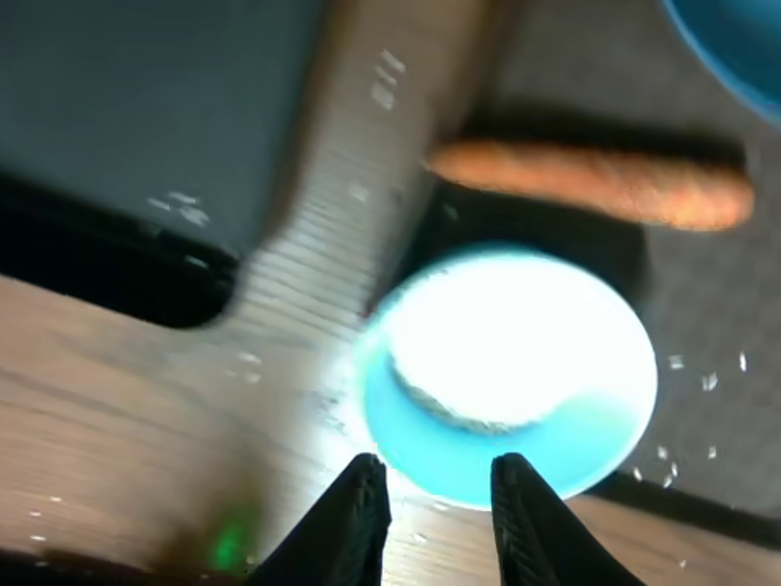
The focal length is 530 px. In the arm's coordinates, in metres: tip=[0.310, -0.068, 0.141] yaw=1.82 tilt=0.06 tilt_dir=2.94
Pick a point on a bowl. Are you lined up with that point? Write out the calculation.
Bowl: at (503, 383)
Where the gripper would land: (424, 272)
Error right in the image ~ 0.039 m
Error up in the image ~ -0.073 m
Image right, in the arm's axes = (cos(yaw), sin(yaw)) = (cos(1.82), sin(1.82)) = (-0.247, 0.969)
Image up, in the arm's axes = (-sin(yaw), cos(yaw)) = (-0.969, -0.247)
Move = error right * image right + error up * image up = 0.039 * (-0.247, 0.969) + (-0.073) * (-0.969, -0.247) = (0.061, 0.056) m
Goal = tip + move = (0.310, -0.068) + (0.061, 0.056) = (0.371, -0.012) m
Length of the move = sqrt(0.061**2 + 0.056**2) = 0.083 m
Lined up (within 0.02 m)? 0.083 >= 0.02, so no
